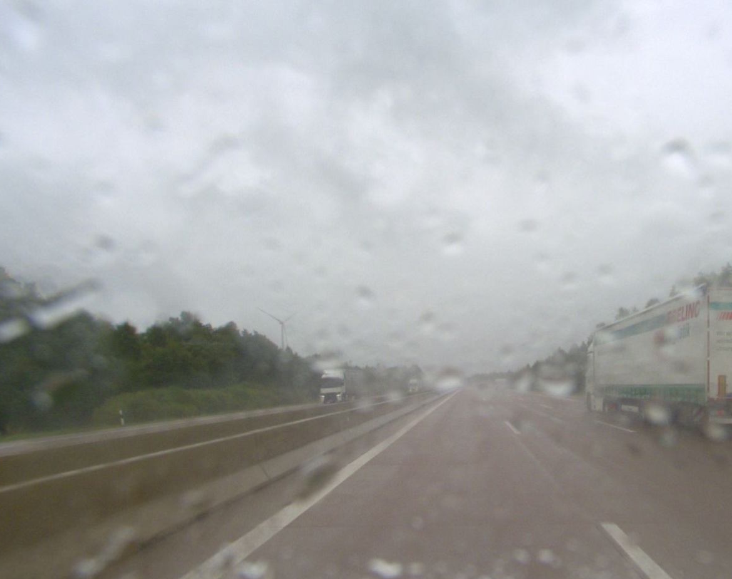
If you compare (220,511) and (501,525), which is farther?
(220,511)

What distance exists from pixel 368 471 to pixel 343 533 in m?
4.73

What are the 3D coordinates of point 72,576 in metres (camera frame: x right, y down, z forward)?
(-2.20, 2.19, 4.82)

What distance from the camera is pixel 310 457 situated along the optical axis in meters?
11.6

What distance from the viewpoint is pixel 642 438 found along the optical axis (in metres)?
14.9

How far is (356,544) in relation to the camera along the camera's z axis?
5560 millimetres

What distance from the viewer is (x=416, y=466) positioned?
10911mm

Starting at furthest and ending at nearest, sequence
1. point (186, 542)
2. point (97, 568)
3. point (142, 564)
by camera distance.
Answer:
1. point (186, 542)
2. point (142, 564)
3. point (97, 568)

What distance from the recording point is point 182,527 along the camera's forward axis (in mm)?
6440

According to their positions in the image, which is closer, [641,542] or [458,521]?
[641,542]

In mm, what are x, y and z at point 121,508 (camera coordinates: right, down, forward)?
(-2184, 2004, 5781)

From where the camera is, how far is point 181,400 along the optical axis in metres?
59.1

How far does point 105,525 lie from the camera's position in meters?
5.62

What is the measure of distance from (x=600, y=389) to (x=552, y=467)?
18.3m

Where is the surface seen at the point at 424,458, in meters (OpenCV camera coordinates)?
(1.26, 3.45, 12.22)

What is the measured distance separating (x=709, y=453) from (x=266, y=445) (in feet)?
36.5

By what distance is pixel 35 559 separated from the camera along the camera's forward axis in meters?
4.66

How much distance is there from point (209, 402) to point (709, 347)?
5523 centimetres

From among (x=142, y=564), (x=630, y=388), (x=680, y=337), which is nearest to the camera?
(x=142, y=564)

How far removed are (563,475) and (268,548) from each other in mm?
5646

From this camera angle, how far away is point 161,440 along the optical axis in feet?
37.5

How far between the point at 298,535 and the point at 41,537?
2214 millimetres

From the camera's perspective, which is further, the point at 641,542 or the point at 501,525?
the point at 501,525
